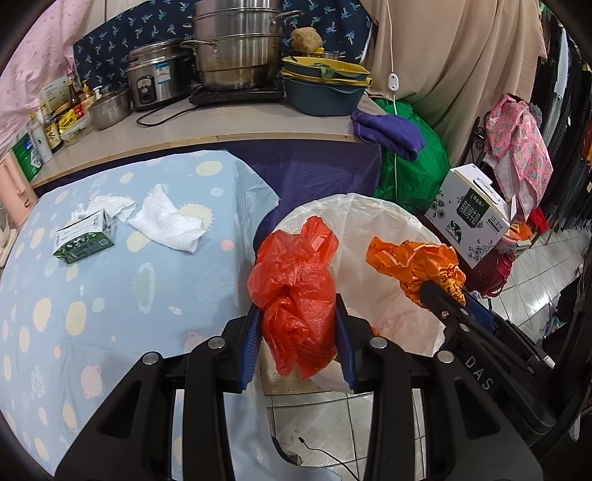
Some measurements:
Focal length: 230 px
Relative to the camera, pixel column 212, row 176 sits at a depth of 38.5 centimetres.
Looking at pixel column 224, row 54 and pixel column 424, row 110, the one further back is pixel column 424, row 110.
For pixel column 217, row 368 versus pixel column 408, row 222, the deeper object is pixel column 408, row 222.
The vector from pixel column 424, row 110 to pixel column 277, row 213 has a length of 83.3 centimetres.
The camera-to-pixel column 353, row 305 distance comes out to 45.2 centimetres.
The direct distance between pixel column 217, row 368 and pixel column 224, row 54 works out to 66.8 centimetres.
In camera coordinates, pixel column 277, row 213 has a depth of 72.6 centimetres.
